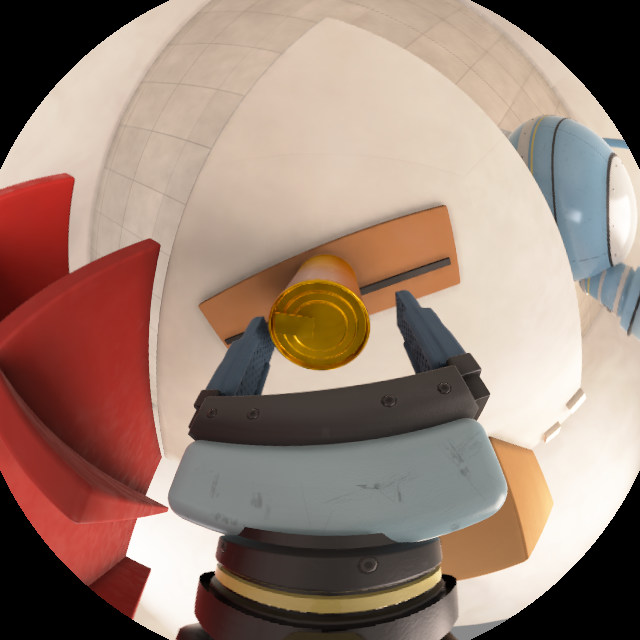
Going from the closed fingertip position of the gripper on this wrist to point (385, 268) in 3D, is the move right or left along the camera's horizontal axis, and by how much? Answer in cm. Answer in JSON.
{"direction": "right", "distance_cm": 5.7}

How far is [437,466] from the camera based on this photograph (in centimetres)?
3.5

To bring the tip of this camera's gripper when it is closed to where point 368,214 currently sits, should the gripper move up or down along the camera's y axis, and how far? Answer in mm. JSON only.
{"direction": "up", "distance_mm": 101}

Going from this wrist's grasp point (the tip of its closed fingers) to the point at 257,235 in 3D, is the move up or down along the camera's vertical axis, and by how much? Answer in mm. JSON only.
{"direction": "up", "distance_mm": 85}

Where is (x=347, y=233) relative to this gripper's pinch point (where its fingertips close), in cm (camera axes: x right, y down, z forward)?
(1.8, -8.4, 4.0)

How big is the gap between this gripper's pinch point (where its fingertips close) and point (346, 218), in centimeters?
10.3

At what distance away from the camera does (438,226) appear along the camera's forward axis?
17.4 centimetres

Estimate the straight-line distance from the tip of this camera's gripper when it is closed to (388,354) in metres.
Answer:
0.146

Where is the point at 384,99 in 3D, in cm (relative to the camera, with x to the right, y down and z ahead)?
(6.1, -21.0, 11.7)

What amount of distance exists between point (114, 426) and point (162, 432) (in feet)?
1.122

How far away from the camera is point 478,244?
18.5 cm

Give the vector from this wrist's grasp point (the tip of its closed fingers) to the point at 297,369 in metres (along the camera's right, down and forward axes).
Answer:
(-0.039, 0.068, 0.132)

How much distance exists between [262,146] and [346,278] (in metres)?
0.155

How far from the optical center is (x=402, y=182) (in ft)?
0.535

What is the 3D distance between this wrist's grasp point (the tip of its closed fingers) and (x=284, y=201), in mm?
123

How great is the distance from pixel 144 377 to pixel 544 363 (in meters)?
0.844

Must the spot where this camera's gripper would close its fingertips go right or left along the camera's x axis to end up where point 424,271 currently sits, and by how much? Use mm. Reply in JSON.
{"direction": "right", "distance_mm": 98}

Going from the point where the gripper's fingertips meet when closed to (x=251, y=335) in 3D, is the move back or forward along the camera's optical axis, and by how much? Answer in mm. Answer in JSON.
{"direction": "back", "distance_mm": 22}

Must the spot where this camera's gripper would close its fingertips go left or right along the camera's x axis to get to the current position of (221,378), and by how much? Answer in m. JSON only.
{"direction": "left", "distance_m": 0.058}

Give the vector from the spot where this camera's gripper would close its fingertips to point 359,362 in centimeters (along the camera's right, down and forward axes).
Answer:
(4.4, 5.6, 12.1)
